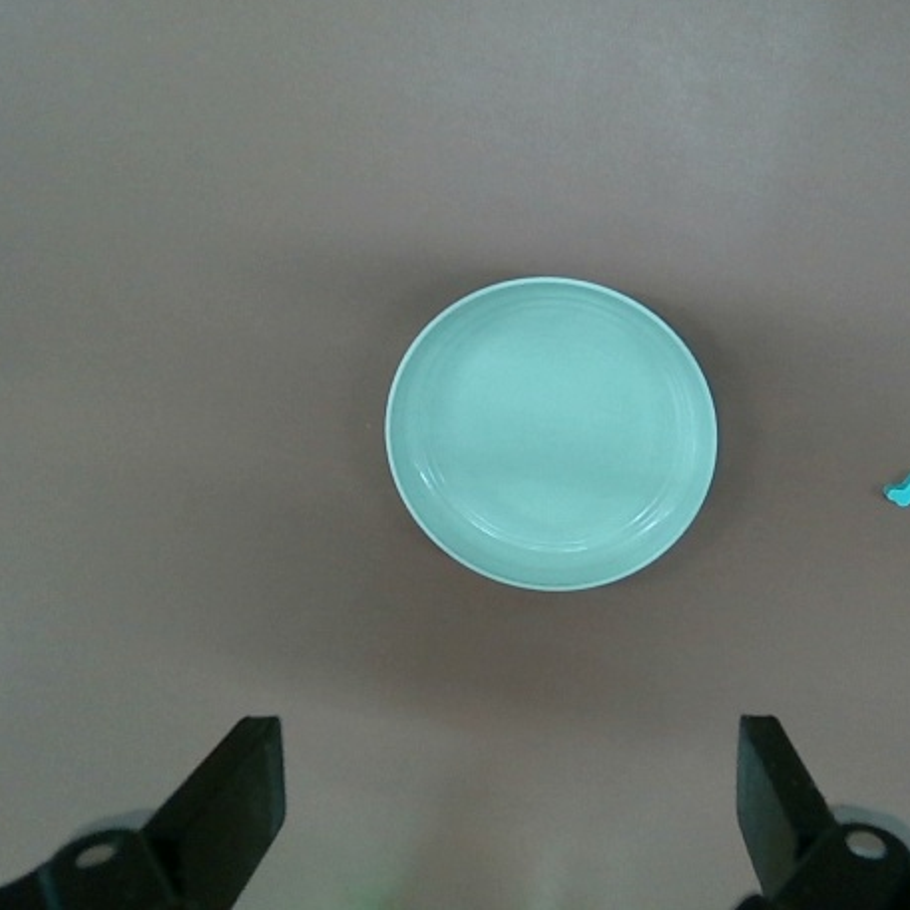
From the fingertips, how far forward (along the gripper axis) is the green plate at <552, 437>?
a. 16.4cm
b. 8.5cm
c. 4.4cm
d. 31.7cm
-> d
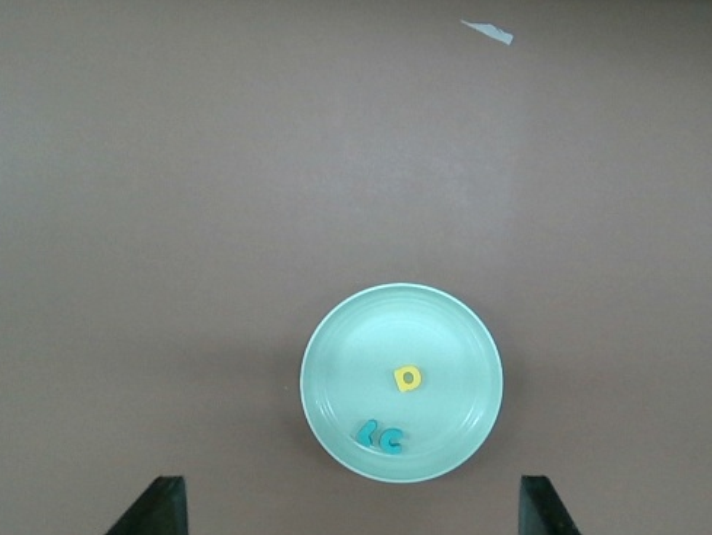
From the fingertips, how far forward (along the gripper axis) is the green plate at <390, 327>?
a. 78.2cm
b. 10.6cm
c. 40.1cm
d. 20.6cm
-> c
